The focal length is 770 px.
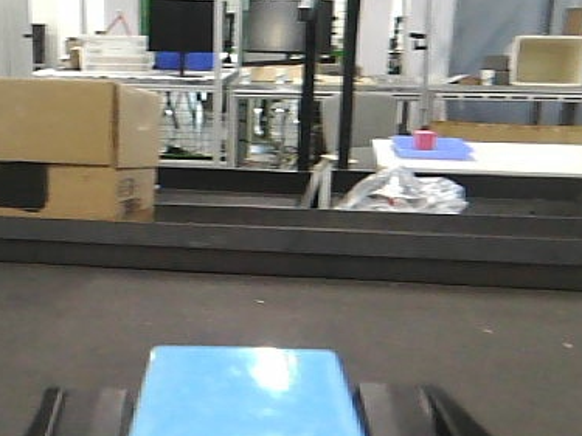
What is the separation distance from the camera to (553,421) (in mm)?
771

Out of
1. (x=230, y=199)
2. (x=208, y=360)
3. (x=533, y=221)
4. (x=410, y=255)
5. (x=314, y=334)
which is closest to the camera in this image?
(x=208, y=360)

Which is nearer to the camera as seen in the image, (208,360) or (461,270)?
(208,360)

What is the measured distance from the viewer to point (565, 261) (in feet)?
3.722

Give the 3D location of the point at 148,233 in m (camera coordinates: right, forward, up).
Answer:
(-0.217, 1.155, -0.023)

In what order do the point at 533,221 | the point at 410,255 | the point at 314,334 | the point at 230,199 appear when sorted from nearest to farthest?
the point at 314,334
the point at 410,255
the point at 533,221
the point at 230,199

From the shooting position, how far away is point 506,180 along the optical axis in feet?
6.627

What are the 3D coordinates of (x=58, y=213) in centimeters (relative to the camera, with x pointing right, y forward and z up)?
(-36.6, 118.6, 0.8)

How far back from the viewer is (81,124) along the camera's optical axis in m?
1.154

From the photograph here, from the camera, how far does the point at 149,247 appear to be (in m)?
1.163

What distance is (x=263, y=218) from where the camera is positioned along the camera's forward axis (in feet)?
4.446

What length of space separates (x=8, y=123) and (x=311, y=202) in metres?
0.769

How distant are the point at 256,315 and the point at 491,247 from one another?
0.366 metres

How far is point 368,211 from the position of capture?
1336mm

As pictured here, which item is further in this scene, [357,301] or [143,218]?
[143,218]

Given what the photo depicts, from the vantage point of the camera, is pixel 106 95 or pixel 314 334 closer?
pixel 314 334

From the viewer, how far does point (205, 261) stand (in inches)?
45.68

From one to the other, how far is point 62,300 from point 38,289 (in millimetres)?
63

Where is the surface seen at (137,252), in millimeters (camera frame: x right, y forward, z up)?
(-236, 1166, -52)

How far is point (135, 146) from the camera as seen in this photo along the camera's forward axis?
123.8cm

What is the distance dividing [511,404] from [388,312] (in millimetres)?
253

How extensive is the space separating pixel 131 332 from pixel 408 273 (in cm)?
43.1

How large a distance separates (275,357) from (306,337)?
0.839 m
